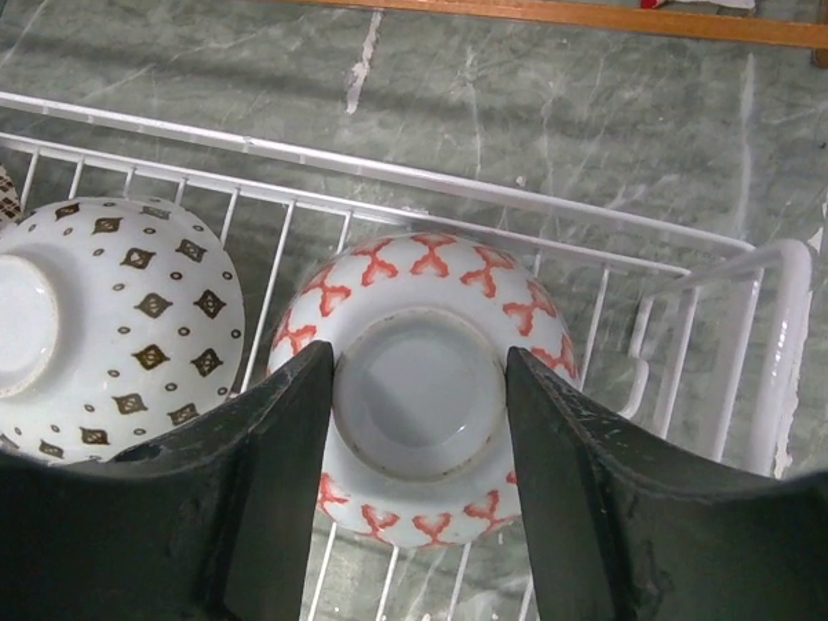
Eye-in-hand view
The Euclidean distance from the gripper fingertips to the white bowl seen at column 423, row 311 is 1.5 cm.
